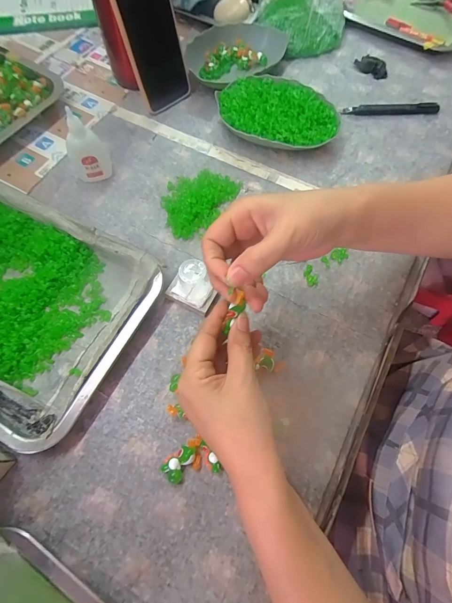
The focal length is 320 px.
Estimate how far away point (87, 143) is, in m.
0.368
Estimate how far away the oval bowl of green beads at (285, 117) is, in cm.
44.6
